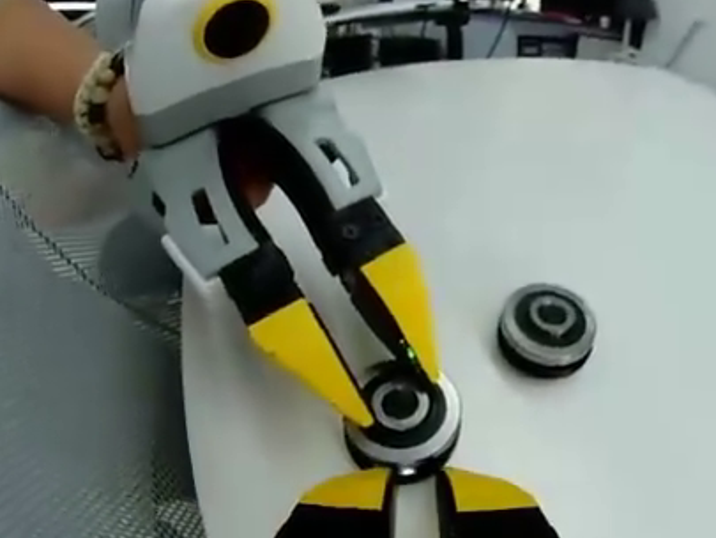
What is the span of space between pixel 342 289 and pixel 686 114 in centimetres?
64.2

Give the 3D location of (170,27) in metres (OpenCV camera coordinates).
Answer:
(-0.060, -0.073, 0.086)

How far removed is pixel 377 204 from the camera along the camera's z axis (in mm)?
133

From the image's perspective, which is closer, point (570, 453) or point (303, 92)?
point (570, 453)

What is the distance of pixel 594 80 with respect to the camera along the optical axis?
50.6 centimetres

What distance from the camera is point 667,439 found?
3.99 inches

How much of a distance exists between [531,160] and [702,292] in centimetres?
17.6

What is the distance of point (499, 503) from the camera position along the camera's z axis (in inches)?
2.98

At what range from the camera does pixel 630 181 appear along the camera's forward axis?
24.4 cm

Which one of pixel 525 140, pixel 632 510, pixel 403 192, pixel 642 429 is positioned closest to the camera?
pixel 632 510

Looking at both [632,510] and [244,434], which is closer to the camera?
[632,510]

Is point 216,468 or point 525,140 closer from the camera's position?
point 216,468

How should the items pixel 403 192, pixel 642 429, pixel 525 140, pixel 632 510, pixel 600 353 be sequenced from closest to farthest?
pixel 632 510 < pixel 642 429 < pixel 600 353 < pixel 403 192 < pixel 525 140

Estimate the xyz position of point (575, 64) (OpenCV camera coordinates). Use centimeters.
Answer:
(43.2, -43.9, 59.8)

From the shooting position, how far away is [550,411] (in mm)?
126

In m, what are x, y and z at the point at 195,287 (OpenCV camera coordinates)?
(-0.101, 0.010, 0.215)

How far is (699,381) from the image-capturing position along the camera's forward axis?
11.4 cm

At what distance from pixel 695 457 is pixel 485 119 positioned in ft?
1.17

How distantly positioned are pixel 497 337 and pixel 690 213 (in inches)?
8.66

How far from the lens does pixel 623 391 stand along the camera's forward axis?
12.4cm

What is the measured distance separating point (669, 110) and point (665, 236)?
16.61 inches

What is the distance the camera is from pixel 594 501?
0.310ft

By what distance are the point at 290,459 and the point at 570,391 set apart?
0.12 meters
